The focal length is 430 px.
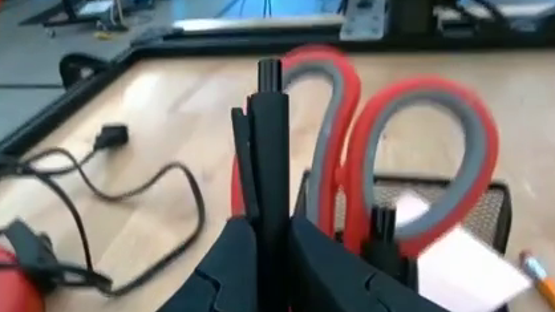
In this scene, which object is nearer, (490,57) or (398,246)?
(398,246)

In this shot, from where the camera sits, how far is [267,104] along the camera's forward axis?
4.50 inches

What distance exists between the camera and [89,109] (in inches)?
18.48

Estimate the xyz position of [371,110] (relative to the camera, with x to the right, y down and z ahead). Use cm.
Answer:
(2.6, -1.3, 12.5)

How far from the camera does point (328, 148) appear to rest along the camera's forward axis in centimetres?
12.5

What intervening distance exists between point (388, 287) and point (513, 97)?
39.5 cm

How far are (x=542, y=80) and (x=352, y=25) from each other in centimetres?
20.9

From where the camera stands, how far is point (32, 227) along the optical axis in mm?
300

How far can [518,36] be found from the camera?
1.600 ft

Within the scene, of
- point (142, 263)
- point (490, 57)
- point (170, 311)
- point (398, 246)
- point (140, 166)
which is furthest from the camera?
point (490, 57)

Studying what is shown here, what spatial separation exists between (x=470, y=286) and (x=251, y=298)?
155 mm

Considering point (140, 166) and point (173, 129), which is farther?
point (173, 129)

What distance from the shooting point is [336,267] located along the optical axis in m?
0.077

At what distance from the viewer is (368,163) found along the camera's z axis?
121 mm

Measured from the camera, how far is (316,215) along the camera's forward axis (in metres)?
0.121

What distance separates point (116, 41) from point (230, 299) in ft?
12.316

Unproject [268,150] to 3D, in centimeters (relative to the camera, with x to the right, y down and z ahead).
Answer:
(-0.3, -0.1, 11.1)

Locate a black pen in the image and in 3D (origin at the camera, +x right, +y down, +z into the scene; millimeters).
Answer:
(266, 141), at (-3, -4, 112)
